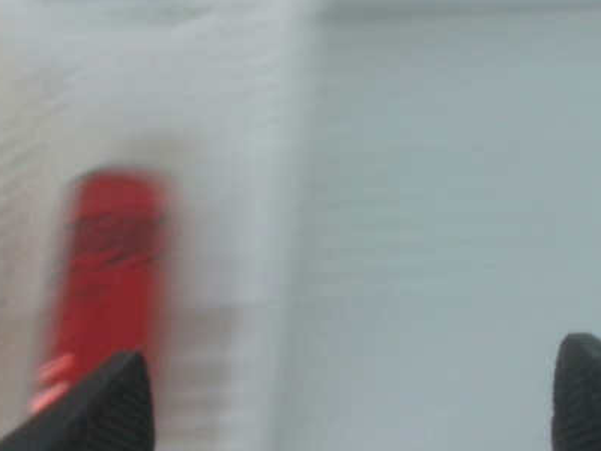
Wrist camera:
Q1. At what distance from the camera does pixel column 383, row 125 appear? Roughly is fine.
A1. Around 45 cm

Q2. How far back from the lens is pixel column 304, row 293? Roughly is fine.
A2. Around 41 cm

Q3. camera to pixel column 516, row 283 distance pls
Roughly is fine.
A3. Around 40 cm

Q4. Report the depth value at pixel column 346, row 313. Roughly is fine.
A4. Around 41 cm

